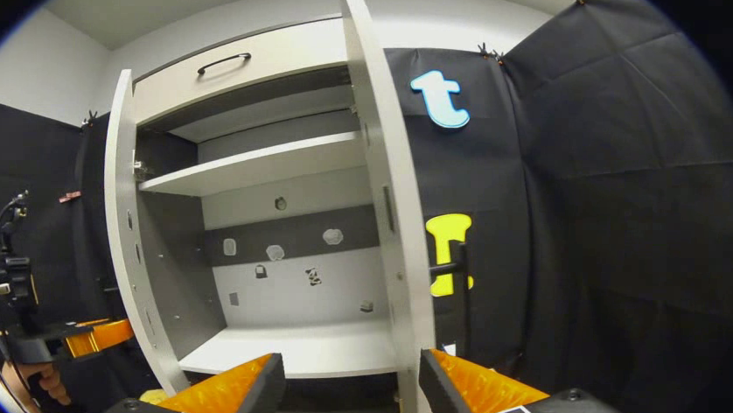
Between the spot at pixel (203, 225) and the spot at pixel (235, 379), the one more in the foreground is the spot at pixel (235, 379).
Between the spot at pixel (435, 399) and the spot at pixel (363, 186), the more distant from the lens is the spot at pixel (363, 186).
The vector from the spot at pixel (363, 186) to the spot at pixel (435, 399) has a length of 17.6 inches.
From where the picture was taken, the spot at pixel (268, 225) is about 19.4 inches away.
